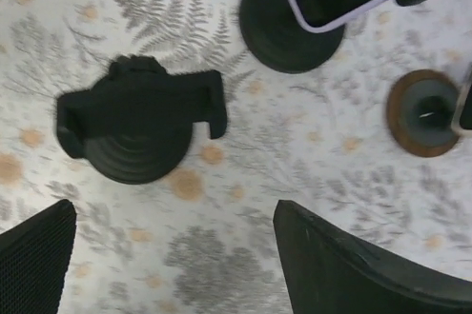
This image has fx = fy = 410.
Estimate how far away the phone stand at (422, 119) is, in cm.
43.4
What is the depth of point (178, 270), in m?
0.400
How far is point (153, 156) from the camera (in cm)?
38.9
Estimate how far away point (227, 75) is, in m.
0.413
